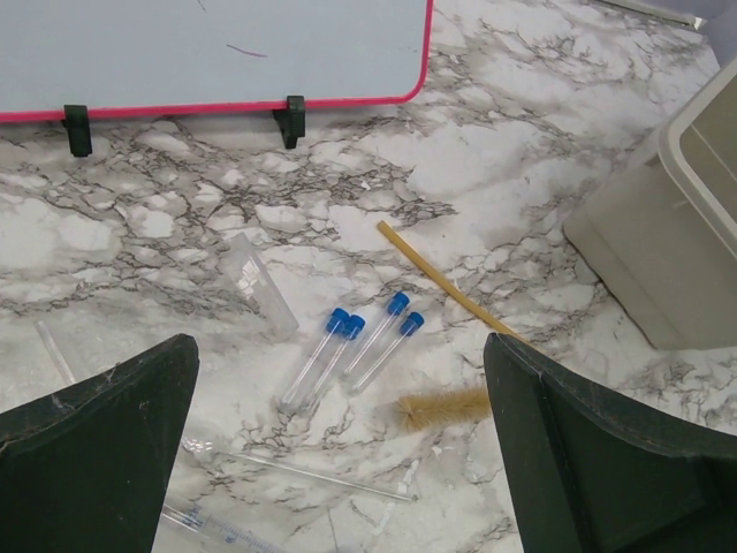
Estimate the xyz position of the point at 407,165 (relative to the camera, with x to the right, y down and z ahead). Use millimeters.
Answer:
(35, -101, 455)

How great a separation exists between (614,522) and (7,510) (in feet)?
0.29

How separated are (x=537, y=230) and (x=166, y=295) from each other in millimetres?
345

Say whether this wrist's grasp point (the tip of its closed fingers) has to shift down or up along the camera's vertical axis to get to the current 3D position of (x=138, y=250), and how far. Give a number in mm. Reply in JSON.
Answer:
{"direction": "up", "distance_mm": 38}

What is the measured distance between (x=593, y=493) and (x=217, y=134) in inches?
14.77

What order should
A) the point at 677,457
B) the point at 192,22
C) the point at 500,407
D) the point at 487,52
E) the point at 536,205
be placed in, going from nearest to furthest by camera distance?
the point at 677,457
the point at 500,407
the point at 192,22
the point at 536,205
the point at 487,52

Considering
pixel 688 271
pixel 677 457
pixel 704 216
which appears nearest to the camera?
pixel 677 457

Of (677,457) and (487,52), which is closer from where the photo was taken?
(677,457)

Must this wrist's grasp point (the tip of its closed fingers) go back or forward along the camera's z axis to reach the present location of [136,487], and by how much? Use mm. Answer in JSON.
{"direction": "back", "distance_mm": 43}

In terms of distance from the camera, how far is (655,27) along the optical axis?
727 millimetres

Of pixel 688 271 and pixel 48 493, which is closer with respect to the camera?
pixel 48 493

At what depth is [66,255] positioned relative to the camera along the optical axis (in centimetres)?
31.9

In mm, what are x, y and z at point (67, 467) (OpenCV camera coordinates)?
(-50, 31, 81)

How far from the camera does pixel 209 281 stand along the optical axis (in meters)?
0.35

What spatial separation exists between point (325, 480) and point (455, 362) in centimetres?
14.0

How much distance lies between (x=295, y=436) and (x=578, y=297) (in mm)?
306

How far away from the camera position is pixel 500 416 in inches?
5.28

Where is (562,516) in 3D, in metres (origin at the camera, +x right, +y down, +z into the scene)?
(0.037, 0.046, 0.094)

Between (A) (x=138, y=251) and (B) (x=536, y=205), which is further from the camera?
(B) (x=536, y=205)

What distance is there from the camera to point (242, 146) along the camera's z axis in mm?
395

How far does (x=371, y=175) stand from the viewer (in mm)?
435

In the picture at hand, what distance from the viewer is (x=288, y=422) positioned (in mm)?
339

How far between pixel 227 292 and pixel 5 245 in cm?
13.8

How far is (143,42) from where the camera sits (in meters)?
0.32

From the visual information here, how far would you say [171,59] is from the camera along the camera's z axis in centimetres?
33.6

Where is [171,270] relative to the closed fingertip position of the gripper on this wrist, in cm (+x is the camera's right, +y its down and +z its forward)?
(-12.8, -2.5, 19.3)

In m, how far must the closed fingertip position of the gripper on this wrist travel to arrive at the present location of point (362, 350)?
0.23
